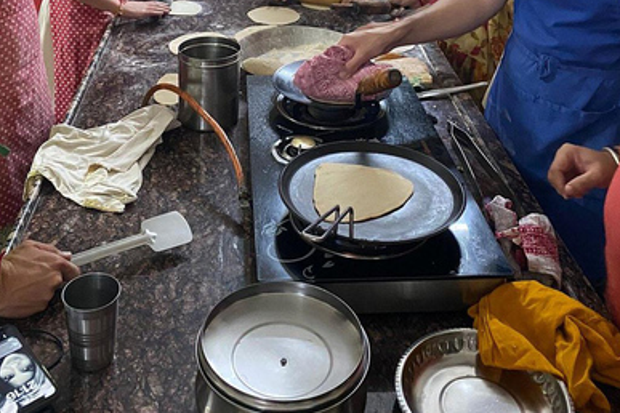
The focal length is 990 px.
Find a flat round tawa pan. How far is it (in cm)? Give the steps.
Location: (396, 159)
Opposite edges: (281, 176), (465, 204)
Span in pixels = √((465 − 281)² + (204 − 176)²) = 186 px
True span ≈ 27.6 cm
Depth = focal length × true span ÷ span in pixels = 990 × 27.6 ÷ 186 = 146.9 cm
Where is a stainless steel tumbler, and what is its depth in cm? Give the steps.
Location: (92, 319)
Opposite edges: (90, 370), (93, 272)
Span in pixels = √((93 − 90)² + (370 − 272)²) = 98 px
True span ≈ 12.3 cm
Depth = focal length × true span ÷ span in pixels = 990 × 12.3 ÷ 98 = 124.3 cm
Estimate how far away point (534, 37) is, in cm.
176.6
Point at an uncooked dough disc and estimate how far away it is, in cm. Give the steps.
Location: (359, 189)
Opposite edges: (314, 184), (412, 194)
Span in pixels = √((412 − 314)² + (194 − 184)²) = 99 px
True span ≈ 14.5 cm
Depth = focal length × true span ÷ span in pixels = 990 × 14.5 ÷ 99 = 145.0 cm
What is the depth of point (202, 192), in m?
1.605
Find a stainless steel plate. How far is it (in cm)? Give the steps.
Location: (284, 344)
Opposite edges: (199, 341), (367, 348)
Span in pixels = √((367 − 199)² + (348 − 341)²) = 168 px
True span ≈ 20.5 cm
Depth = focal length × true span ÷ span in pixels = 990 × 20.5 ÷ 168 = 120.8 cm
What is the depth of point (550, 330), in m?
1.265
